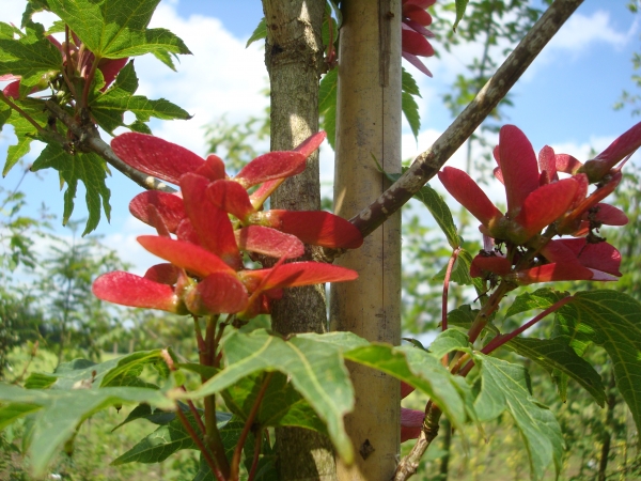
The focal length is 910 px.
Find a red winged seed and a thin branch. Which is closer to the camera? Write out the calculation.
Red winged seed: pixel (296, 275), depth ≈ 17.8 cm
Thin branch: pixel (105, 150), depth ≈ 24.4 cm
Comparison: 17.8 < 24.4
Closer: red winged seed
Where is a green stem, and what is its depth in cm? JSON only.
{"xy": [212, 403], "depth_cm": 18.5}
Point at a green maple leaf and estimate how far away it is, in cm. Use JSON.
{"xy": [128, 102], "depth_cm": 26.4}
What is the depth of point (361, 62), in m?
0.25
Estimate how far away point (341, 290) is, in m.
0.23
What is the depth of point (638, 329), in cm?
21.7
